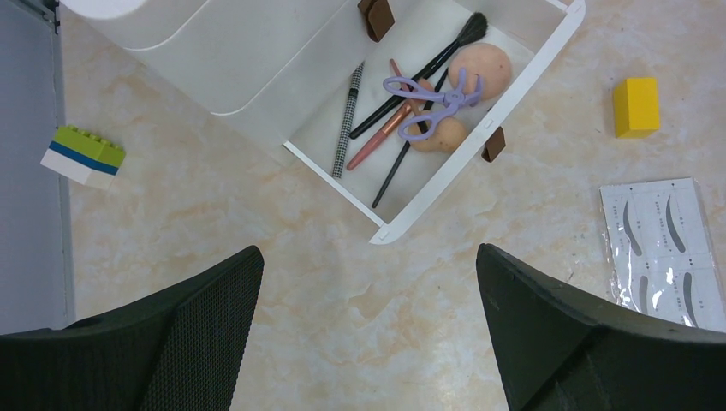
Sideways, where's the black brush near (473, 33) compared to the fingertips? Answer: right 4.0 in
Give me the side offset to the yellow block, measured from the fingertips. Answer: right 9.6 in
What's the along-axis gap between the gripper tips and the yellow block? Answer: 8.4 in
